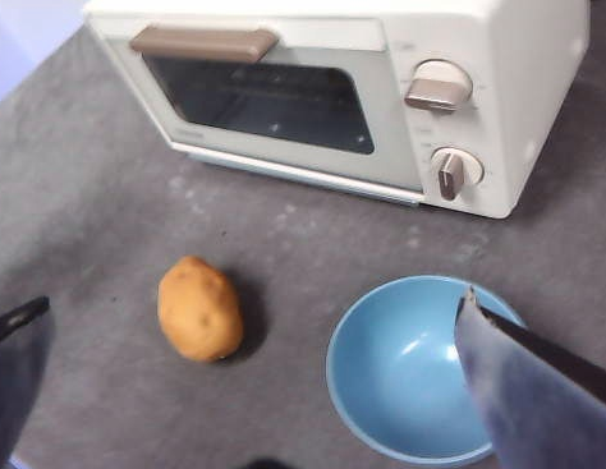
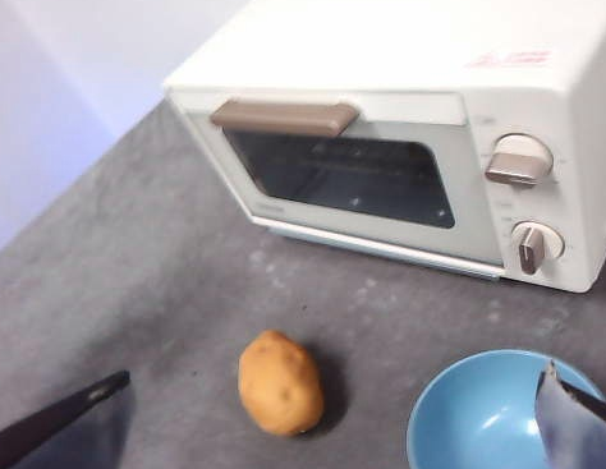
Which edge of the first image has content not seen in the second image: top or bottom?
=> bottom
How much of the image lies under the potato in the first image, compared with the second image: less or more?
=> more
